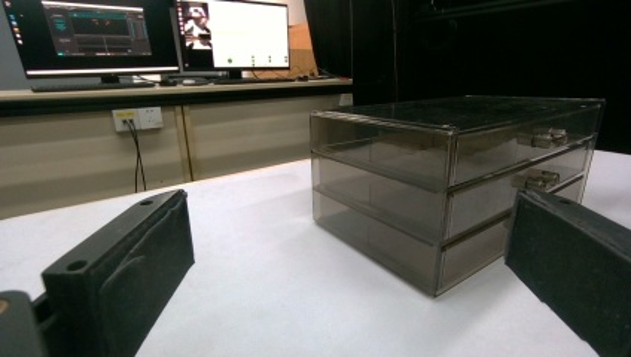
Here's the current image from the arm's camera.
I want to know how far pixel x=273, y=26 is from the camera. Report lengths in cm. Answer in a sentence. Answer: The distance between the lens and pixel x=273, y=26 is 133.6cm.
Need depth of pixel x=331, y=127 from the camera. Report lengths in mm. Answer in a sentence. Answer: In camera coordinates, pixel x=331, y=127 has a depth of 262mm.
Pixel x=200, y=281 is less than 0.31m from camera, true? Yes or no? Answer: yes
